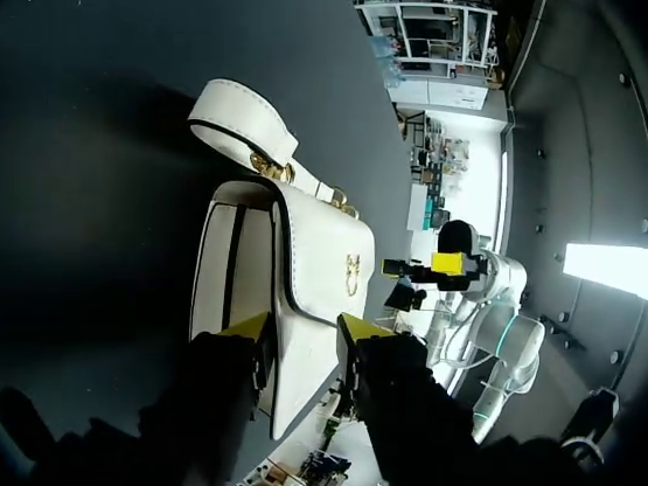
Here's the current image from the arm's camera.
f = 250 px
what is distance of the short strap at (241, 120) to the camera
about 0.088 metres
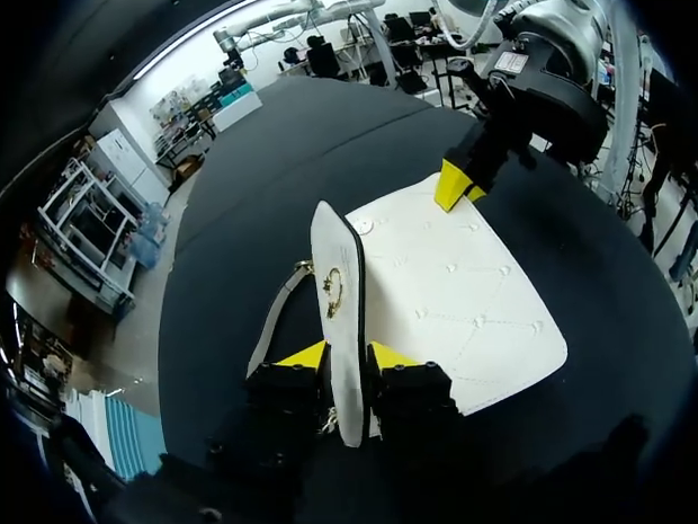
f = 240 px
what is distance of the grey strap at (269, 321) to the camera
about 0.250 metres
